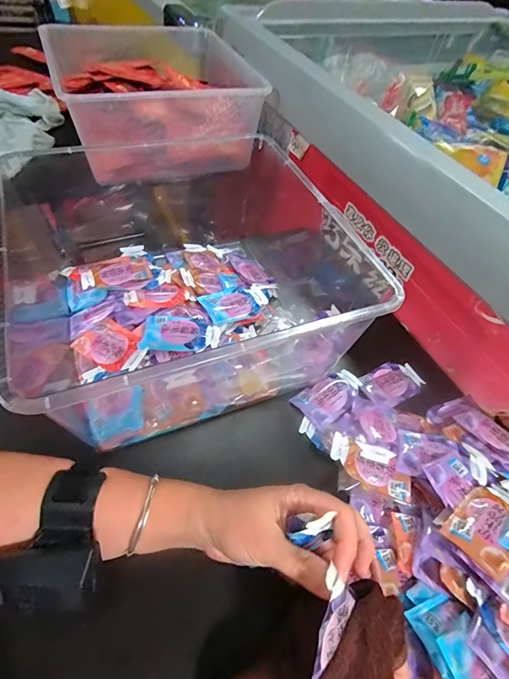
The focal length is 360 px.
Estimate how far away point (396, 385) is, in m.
0.406
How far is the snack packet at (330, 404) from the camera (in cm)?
39.2
